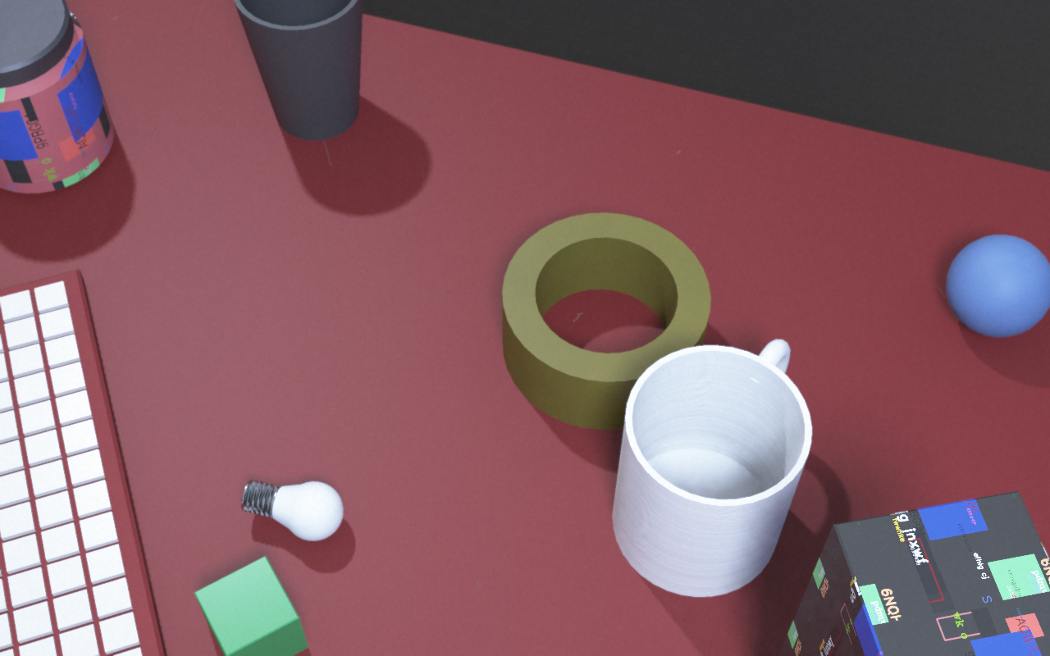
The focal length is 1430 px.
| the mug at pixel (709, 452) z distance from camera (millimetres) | 755 |
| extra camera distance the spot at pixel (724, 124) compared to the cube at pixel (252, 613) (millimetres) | 227 |
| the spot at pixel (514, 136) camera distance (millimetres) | 886 |
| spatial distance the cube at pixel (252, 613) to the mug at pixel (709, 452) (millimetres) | 251 |
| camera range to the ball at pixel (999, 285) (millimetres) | 762 |
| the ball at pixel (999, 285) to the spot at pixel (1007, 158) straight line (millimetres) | 542 |
